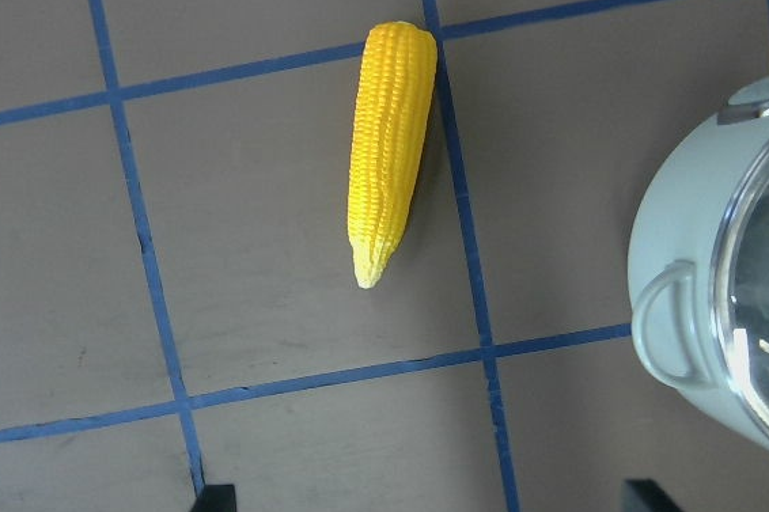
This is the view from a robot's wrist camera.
If the corn and the lid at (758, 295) traded places, would the corn end up to the right or left of the lid? Format: JSON
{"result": "right"}
From the viewpoint of someone looking back toward the camera, is the lid on their right or left? Format: JSON
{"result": "left"}
